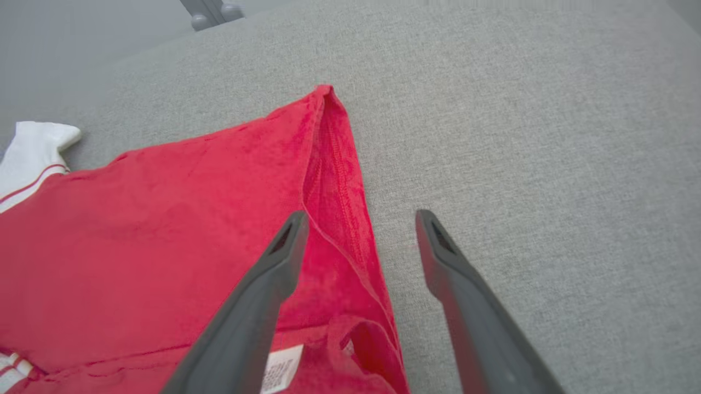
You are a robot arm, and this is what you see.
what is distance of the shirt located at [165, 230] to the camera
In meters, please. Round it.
About 0.20 metres
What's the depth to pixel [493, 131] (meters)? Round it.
About 0.20 metres
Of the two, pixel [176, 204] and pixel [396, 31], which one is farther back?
Pixel [396, 31]
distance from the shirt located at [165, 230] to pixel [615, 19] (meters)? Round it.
About 0.42 metres
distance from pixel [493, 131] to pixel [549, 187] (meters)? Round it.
About 0.05 metres
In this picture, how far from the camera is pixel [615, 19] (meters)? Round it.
About 0.23 metres
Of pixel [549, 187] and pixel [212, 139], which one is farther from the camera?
Pixel [212, 139]
